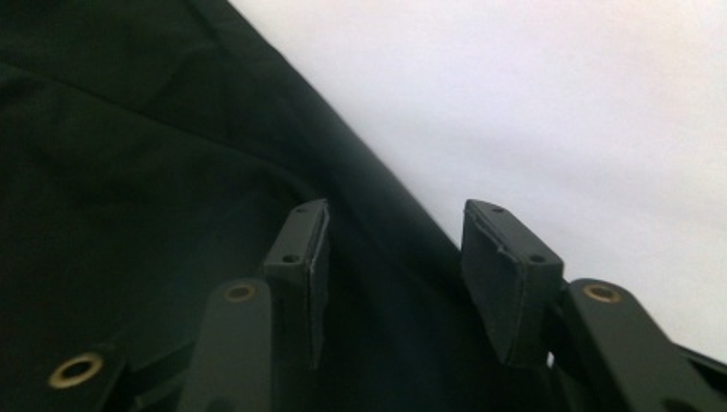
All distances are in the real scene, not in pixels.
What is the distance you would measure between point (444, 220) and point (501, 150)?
1.88 inches

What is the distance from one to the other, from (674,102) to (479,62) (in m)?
0.09

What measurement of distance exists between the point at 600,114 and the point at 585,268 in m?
0.08

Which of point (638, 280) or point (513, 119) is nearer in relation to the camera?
point (638, 280)

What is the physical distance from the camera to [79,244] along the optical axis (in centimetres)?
15.6

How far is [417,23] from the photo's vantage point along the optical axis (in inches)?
8.09

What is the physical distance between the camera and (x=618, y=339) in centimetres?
5.4

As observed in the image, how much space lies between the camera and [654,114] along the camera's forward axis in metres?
0.17

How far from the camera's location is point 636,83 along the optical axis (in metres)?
0.18

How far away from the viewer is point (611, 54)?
0.19 meters

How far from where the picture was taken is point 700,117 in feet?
0.55

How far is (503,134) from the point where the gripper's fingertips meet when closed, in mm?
86

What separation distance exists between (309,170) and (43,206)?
0.394 ft

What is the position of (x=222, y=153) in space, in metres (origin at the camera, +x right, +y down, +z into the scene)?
(-0.065, -0.024, 0.173)

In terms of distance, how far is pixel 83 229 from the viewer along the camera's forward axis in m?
0.16

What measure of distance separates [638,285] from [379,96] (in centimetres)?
13.1

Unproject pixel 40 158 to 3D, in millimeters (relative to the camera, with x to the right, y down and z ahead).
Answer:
(-152, -22, 175)

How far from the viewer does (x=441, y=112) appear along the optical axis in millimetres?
174

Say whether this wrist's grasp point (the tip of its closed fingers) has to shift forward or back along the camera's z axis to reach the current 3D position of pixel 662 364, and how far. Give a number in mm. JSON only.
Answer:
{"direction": "back", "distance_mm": 62}

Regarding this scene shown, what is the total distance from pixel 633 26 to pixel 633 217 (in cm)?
11.9

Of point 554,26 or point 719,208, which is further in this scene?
point 554,26

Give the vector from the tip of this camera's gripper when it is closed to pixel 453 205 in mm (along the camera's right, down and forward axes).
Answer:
(28, -7, 38)

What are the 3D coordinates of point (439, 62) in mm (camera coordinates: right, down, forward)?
(39, -73, 189)

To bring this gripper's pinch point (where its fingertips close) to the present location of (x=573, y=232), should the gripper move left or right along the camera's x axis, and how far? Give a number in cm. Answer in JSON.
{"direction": "right", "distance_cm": 7.3}
